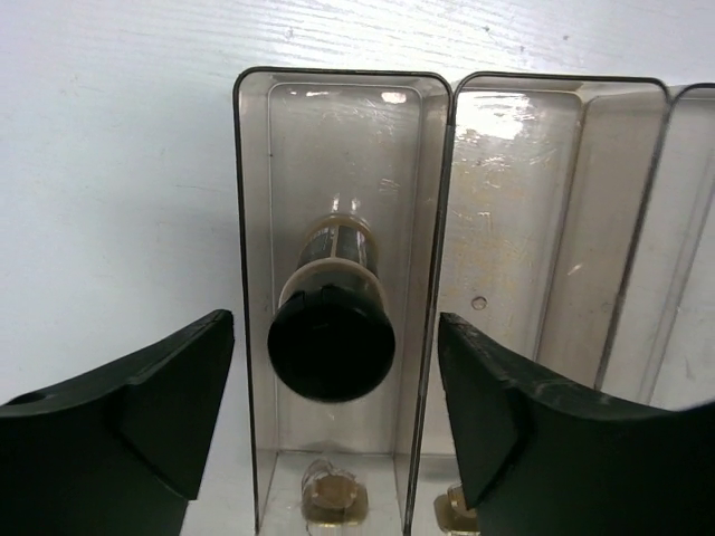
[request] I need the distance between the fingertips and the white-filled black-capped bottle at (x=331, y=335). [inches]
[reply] 0.6
